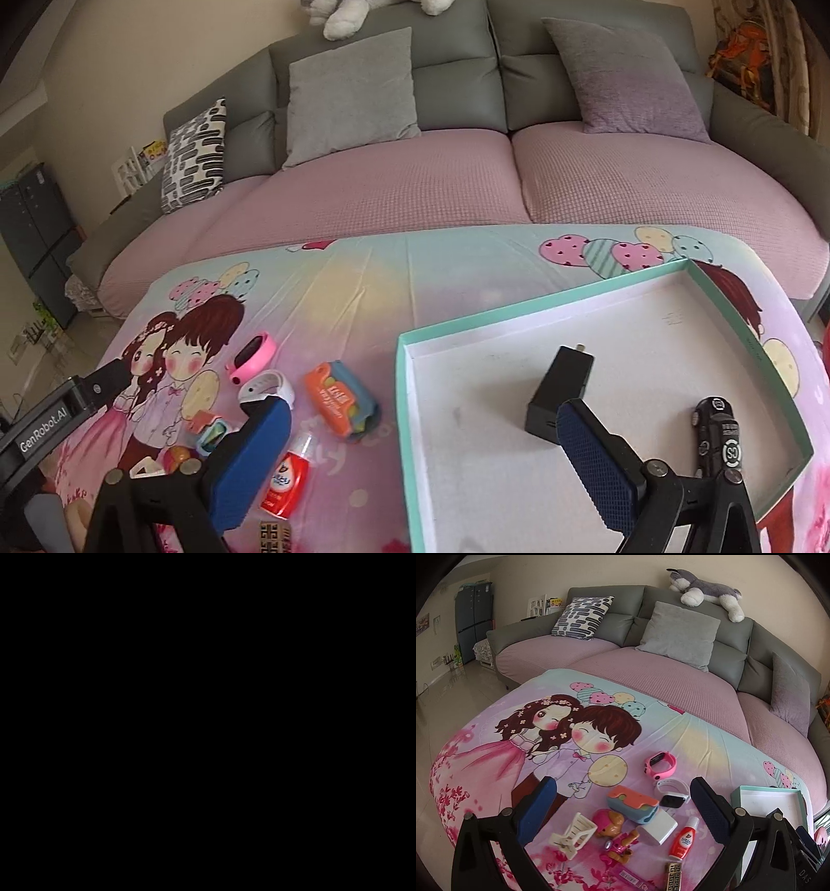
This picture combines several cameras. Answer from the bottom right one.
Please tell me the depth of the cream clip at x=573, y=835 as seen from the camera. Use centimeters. 14.3 centimeters.
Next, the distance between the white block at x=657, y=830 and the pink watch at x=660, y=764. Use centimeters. 12.9 centimeters.
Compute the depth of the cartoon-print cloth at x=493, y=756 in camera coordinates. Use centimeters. 23.1 centimeters.
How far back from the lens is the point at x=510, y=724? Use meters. 0.296 meters.
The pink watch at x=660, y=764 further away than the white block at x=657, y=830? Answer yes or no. Yes.
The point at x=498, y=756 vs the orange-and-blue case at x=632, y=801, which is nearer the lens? The orange-and-blue case at x=632, y=801.
